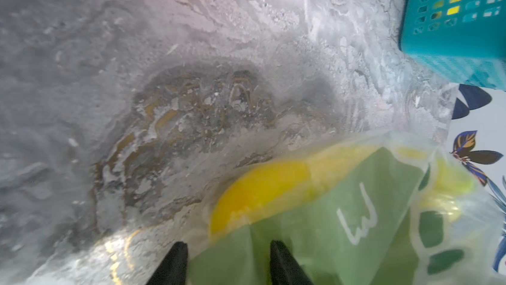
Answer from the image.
(1) from the fingertips, is the teal basket at [462, 33] under 20 cm away
Write 1 for yes and 0 for no.
Solution: 0
